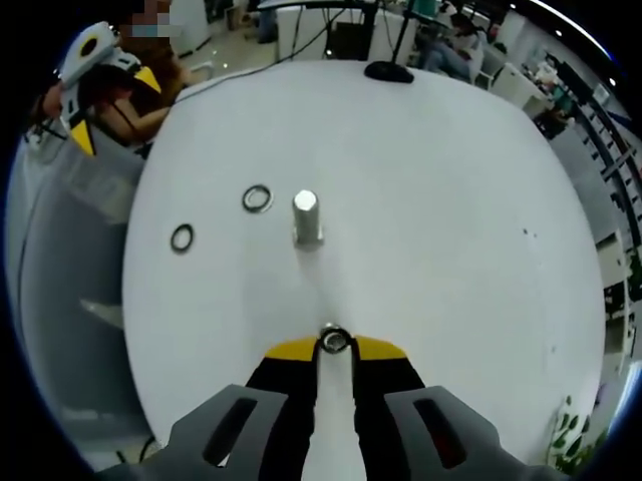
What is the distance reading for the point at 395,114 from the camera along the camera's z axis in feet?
0.947

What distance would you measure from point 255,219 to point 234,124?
176mm

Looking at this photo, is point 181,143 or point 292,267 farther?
point 181,143

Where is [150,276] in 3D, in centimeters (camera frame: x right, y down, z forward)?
(-20.3, 3.5, 18.1)

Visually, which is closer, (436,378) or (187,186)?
(436,378)

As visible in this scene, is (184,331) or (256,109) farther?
(256,109)

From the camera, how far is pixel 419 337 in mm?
180

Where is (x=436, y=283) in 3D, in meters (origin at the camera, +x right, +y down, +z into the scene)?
(0.113, 0.039, 0.199)

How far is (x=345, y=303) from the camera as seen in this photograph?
0.618ft

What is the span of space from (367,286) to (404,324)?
2.07 inches

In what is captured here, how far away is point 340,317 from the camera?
18.4 cm

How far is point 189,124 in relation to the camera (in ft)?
0.868

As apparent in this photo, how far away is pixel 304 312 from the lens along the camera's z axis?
0.602 feet

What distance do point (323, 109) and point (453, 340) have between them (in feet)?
1.152

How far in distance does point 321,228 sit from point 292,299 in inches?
2.80

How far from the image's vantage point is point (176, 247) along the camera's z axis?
0.638 ft

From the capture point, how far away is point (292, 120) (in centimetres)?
26.7

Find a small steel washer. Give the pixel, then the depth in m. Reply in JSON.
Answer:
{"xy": [334, 339], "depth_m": 0.127}
